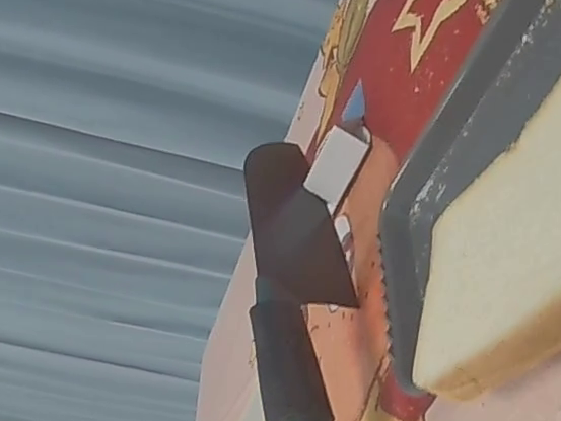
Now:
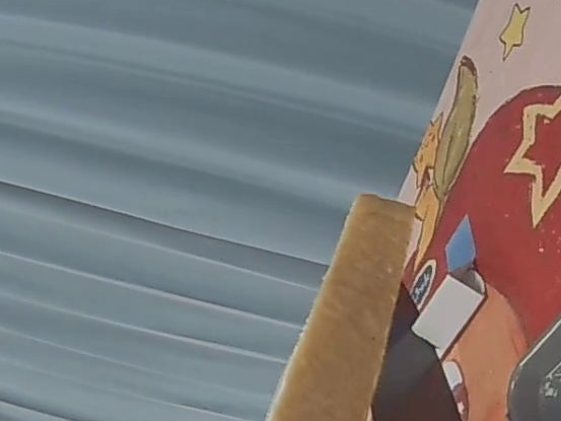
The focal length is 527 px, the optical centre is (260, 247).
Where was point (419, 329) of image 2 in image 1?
[311, 185]
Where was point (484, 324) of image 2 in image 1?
[369, 172]
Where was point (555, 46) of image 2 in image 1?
out of view
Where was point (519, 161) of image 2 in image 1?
[404, 17]
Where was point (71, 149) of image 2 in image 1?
out of view
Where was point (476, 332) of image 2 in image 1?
[362, 182]
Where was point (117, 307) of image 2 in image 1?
[47, 223]
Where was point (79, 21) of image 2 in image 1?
out of view
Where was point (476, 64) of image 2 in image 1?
out of view
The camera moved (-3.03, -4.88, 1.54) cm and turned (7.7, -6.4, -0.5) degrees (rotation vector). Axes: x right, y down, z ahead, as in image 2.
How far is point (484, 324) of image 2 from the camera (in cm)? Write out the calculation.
Same point in image 1: (369, 172)
Lens distortion: too large to triangulate
Estimated depth ≈ 29.6 cm
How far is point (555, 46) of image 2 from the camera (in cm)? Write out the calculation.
Same point in image 1: out of view, so can't triangulate
Estimated depth ≈ 27.3 cm
